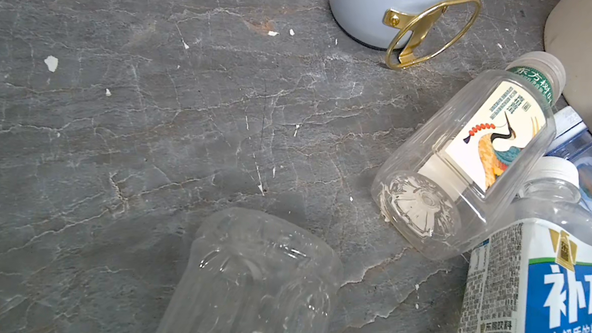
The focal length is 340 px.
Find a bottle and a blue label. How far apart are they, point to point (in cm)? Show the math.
Bottle: at (446, 183), depth ~ 15.4 cm
Blue label: at (580, 302), depth ~ 14.1 cm
Difference in the image plane ~ 7.0 cm
Depth difference = 15.4 - 14.1 = 1.3 cm
Total distance = sqrt(difference in the image plane**2 + depth difference**2) = sqrt(7.0**2 + 1.3**2) = 7.1 cm
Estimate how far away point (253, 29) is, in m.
0.237
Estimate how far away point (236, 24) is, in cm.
23.5
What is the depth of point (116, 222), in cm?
16.5
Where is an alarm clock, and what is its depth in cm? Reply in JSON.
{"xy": [390, 1], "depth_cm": 22.2}
